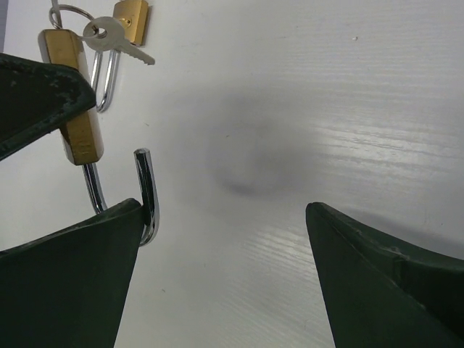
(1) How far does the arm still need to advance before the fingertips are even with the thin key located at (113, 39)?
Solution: 5 cm in the pointing direction.
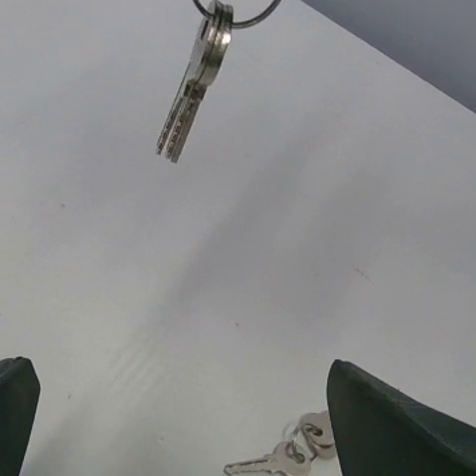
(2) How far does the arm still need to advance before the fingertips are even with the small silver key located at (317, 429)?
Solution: 4 cm in the pointing direction.
